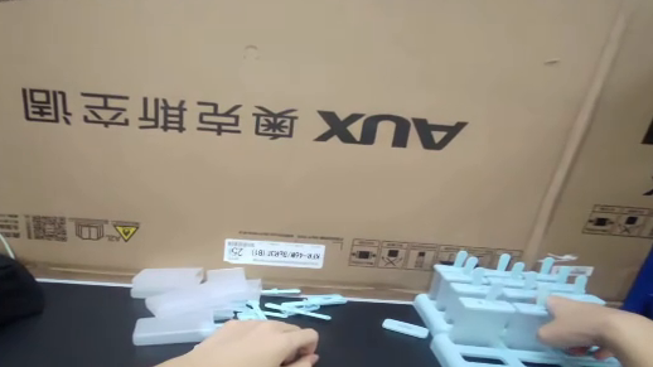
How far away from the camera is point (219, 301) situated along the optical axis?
1.536 ft

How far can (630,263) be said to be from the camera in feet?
2.082

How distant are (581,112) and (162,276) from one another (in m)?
0.621

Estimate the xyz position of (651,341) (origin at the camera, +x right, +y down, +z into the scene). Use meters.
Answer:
(0.252, 0.164, 0.316)

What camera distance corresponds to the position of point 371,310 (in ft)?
1.790

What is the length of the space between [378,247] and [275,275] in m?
0.160

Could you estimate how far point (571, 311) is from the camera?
390mm

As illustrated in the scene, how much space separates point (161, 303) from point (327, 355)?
0.212 metres

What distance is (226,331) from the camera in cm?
34.4

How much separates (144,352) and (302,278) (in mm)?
258

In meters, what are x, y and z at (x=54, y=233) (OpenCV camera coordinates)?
(-0.389, 0.093, 0.532)

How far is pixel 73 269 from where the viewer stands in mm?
544

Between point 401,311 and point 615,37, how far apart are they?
1.714 ft

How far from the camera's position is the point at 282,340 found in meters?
0.345

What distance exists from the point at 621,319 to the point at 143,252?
54.8cm

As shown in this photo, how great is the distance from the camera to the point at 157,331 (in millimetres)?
396

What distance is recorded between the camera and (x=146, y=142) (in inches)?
20.29

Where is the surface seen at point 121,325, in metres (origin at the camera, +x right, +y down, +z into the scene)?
(-0.272, 0.247, 0.476)
